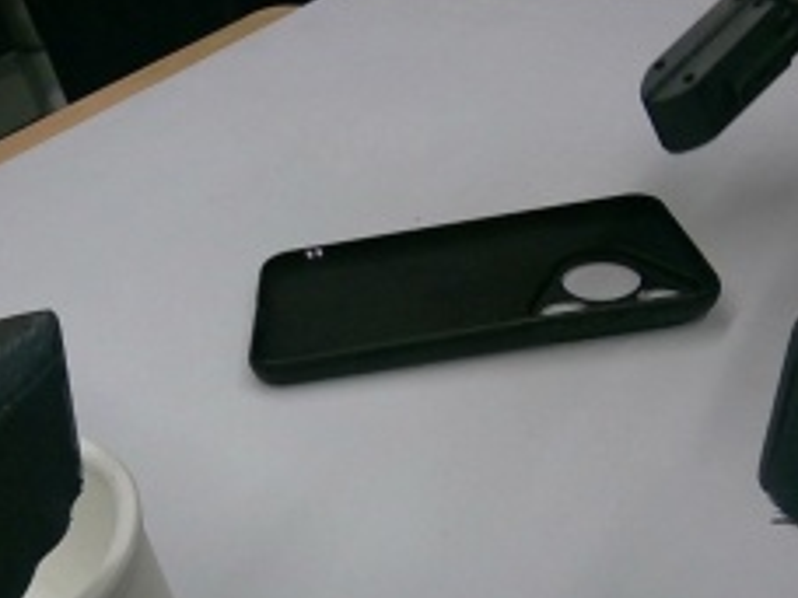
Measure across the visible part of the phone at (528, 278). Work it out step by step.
Actual span ~ 17.5 cm
Endpoints: (254, 322), (700, 252)
Span in pixels = sqrt((700 - 254)**2 + (322 - 252)**2) = 451 px
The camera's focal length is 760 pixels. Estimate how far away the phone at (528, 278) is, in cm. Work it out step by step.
Depth = focal length * actual span / span in pixels = 760 * 17.5 / 451 = 29.5 cm
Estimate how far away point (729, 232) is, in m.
0.31
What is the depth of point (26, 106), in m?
1.79
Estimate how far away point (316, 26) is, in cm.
59.8
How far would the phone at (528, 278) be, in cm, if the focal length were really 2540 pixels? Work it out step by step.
Depth = focal length * actual span / span in pixels = 2540 * 17.5 / 451 = 98.6 cm
